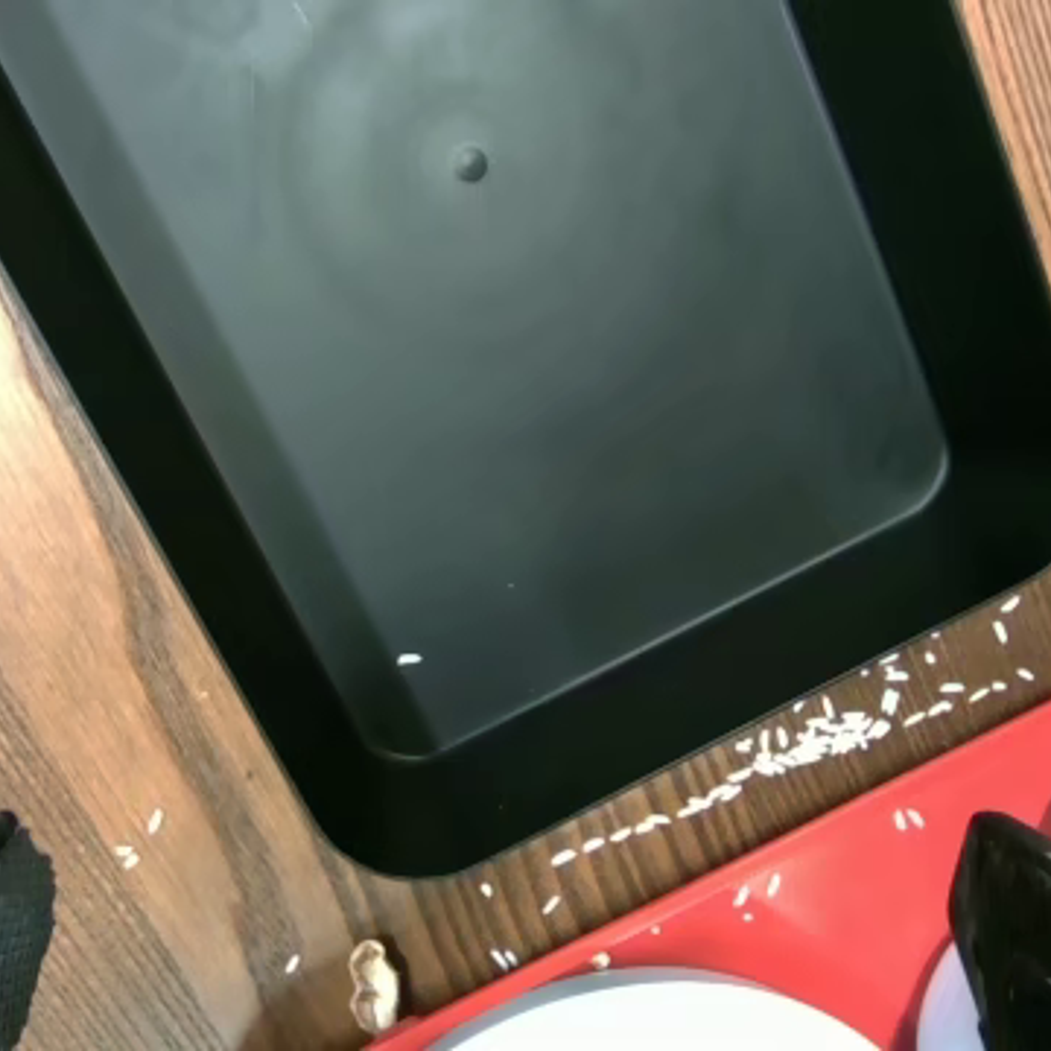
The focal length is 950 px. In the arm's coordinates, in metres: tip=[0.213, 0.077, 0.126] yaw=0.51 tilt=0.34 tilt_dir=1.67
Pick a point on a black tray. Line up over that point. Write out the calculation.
Black tray: pixel (535, 293)
Where the gripper would land: (417, 587)
Gap right in the image ≈ 0.028 m
Gap up in the image ≈ 0.070 m
Image right, in the arm's axes = (cos(yaw), sin(yaw)) = (cos(0.51), sin(0.51)) = (0.873, 0.488)
Image up, in the arm's axes = (-sin(yaw), cos(yaw)) = (-0.488, 0.873)
Move = gap right × image right + gap up × image up = 0.028 × (0.873, 0.488) + 0.070 × (-0.488, 0.873) = (-0.010, 0.075) m
Target = tip + move = (0.213, 0.077) + (-0.010, 0.075) = (0.203, 0.152) m
Distance to move = √((-0.010)² + 0.075²) = 0.076 m
Lined up before moving (within 0.02 m)? 0.076 ≥ 0.02, so no
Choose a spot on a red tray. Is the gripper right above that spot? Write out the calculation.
Red tray: pixel (839, 944)
Where the gripper would land: (417, 587)
Gap right in the image ≈ 0.117 m
Gap up in the image ≈ -0.104 m
Image right, in the arm's axes = (cos(yaw), sin(yaw)) = (cos(0.51), sin(0.51)) = (0.873, 0.488)
Image up, in the arm's axes = (-sin(yaw), cos(yaw)) = (-0.488, 0.873)
Move = gap right × image right + gap up × image up = 0.117 × (0.873, 0.488) + (-0.104) × (-0.488, 0.873) = (0.153, -0.034) m
Target = tip + move = (0.213, 0.077) + (0.153, -0.034) = (0.366, 0.043) m
Distance to move = √(0.153² + (-0.034)²) = 0.157 m
Lined up (within 0.02 m)? 0.157 ≥ 0.02, so no
